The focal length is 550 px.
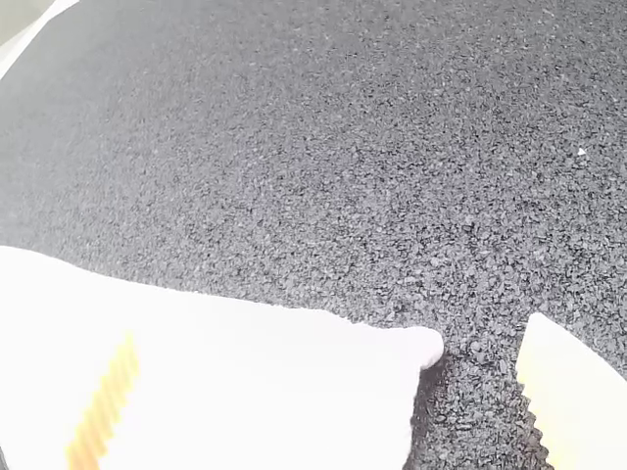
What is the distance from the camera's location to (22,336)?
0.767 feet

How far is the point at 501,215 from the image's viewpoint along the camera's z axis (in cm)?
15.5

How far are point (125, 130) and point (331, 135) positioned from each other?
14.8 centimetres

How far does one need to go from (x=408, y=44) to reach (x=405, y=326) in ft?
0.439

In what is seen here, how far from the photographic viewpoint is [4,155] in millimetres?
399

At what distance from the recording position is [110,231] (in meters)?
0.242

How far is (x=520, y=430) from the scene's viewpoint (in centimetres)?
11.8

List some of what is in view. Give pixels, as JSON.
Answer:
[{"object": "towel", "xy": [274, 382]}]

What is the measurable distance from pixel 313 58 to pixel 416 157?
9.5cm

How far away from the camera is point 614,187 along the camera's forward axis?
5.57 inches

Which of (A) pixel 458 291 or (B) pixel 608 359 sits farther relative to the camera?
(A) pixel 458 291

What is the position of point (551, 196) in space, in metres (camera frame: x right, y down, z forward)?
(0.070, -0.015, 0.151)

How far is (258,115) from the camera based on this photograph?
23.9 cm

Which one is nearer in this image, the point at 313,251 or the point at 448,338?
the point at 448,338

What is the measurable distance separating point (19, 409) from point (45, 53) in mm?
502

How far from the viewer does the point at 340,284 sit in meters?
0.168

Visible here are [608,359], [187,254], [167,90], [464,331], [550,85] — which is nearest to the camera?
[608,359]

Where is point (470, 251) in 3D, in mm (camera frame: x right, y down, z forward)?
(44, 2, 154)
